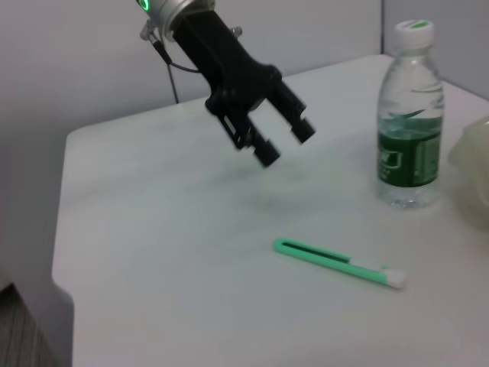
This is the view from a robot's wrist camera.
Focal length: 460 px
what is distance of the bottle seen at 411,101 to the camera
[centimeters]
Approximately 41.8 centimeters.
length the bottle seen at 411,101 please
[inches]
Approximately 7.1 inches.
